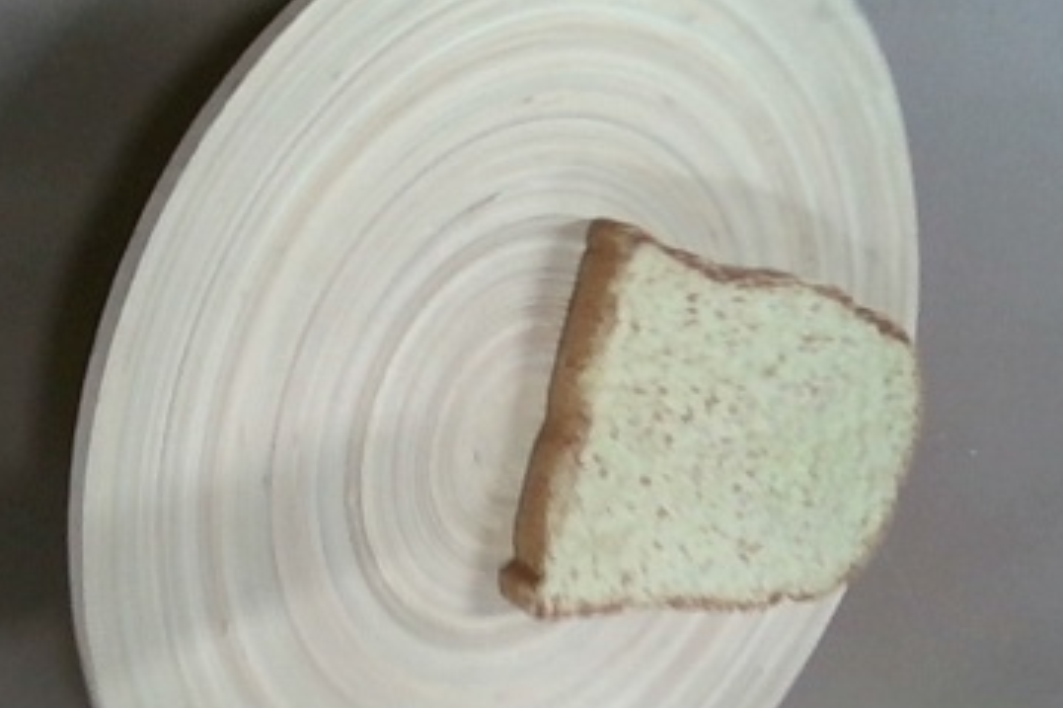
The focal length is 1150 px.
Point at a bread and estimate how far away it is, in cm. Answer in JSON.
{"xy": [729, 436], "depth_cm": 36.0}
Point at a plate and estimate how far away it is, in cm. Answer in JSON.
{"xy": [315, 528], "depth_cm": 29.7}
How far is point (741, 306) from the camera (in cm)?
34.4
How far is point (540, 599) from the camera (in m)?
0.340
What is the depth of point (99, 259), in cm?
25.6
